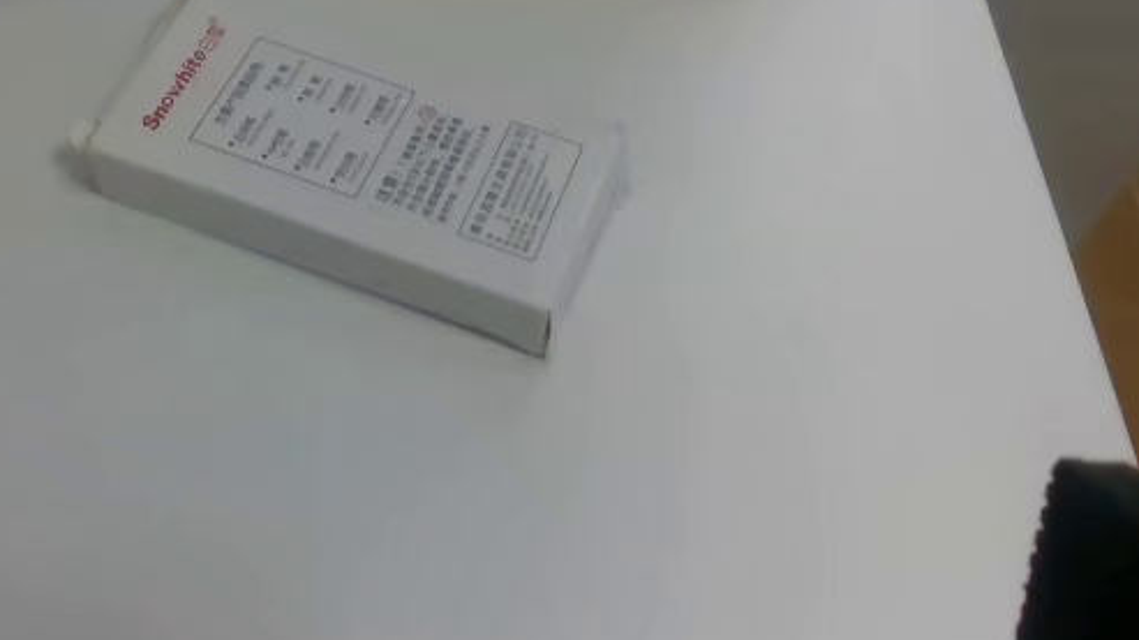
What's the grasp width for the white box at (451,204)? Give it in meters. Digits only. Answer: 0.072
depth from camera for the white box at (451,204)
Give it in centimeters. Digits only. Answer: 41.9
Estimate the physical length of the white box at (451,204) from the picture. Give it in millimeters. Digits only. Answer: 155
